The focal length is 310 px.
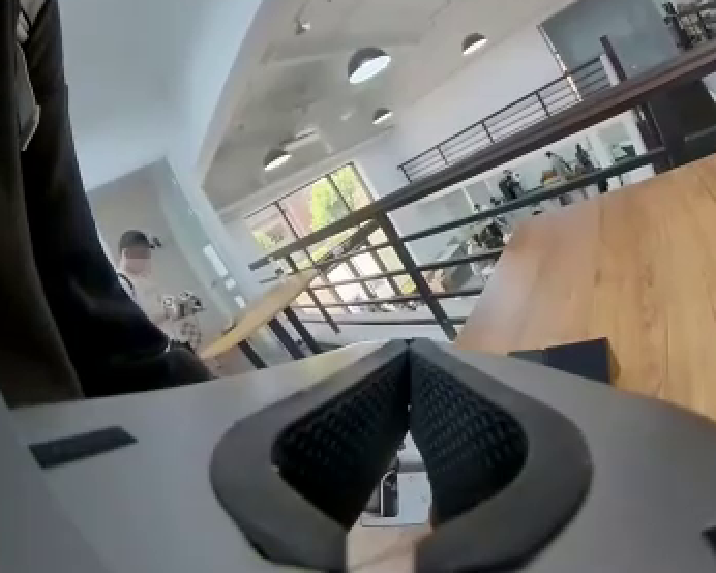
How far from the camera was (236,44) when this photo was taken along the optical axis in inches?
53.92

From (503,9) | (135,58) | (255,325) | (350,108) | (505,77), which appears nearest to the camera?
(255,325)

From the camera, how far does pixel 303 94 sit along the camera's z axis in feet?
17.852

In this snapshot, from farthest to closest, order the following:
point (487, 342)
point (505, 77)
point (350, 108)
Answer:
point (350, 108), point (505, 77), point (487, 342)

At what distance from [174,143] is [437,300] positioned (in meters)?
2.882

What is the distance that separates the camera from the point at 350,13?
140.30 inches

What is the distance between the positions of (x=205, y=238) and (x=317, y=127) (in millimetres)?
4203

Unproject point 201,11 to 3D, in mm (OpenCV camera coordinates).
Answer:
(-1122, -1669, 1465)

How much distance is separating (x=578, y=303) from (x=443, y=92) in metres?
7.238

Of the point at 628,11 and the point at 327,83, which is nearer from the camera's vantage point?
the point at 628,11

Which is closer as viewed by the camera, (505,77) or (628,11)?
(628,11)

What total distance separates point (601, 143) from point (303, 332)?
239.77 inches

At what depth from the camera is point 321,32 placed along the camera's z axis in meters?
3.784

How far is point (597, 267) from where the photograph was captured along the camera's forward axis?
48.3 centimetres

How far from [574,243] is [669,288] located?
0.904 feet

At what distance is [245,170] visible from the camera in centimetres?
581.9

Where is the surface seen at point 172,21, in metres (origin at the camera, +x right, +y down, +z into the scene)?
(-1.612, -1.949, 1.796)

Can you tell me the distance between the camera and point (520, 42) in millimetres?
4193

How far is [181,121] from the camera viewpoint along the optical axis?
2.641 meters

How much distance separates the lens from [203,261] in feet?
11.266

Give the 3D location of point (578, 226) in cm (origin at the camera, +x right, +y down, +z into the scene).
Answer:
(52.0, -11.7, 62.6)

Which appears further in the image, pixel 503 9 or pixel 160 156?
pixel 503 9

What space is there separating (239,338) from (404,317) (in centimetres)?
99.2
